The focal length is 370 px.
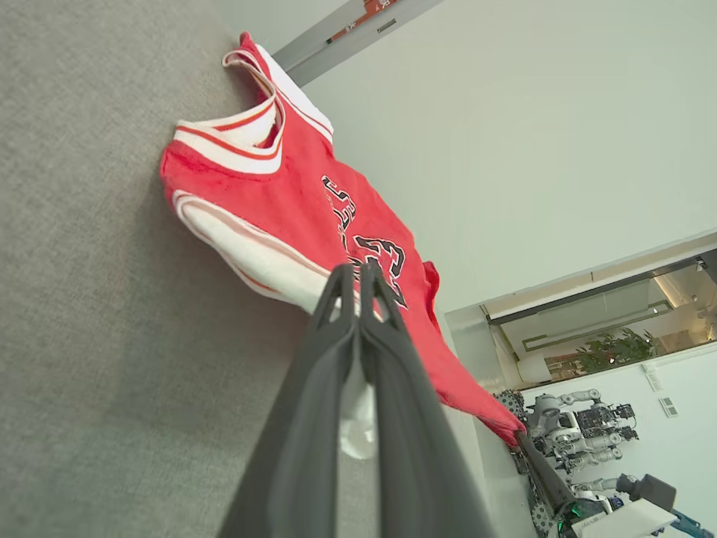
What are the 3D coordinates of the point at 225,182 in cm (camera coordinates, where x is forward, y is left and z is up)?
(21.3, 7.9, 5.2)

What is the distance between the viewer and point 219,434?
7.13 inches

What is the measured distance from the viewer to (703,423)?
314.5 centimetres

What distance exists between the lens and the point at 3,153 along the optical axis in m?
0.13

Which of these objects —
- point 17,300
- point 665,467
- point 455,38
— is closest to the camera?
point 17,300

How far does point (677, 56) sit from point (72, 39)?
3.215 ft

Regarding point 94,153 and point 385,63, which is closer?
point 94,153

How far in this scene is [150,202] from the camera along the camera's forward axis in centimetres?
18.0

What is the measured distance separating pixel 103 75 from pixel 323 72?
1.890 ft

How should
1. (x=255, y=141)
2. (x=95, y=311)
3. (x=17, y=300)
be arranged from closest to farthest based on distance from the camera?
(x=17, y=300)
(x=95, y=311)
(x=255, y=141)

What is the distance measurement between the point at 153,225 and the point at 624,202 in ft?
3.76

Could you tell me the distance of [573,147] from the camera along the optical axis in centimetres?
84.3

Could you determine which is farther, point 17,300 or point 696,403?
point 696,403

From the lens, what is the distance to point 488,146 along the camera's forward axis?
2.706 ft

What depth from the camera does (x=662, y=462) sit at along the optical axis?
122.57 inches

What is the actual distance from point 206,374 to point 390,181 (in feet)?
2.49

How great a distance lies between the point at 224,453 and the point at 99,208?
0.13 metres

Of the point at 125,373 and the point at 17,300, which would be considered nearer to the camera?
the point at 17,300

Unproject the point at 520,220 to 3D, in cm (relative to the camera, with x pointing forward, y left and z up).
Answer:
(101.0, -44.1, 13.2)

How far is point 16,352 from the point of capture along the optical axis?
11.6cm

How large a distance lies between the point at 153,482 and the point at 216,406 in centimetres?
4.2

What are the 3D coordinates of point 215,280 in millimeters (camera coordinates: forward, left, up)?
(204, 81, -7)

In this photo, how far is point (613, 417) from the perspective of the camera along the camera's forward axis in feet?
9.72
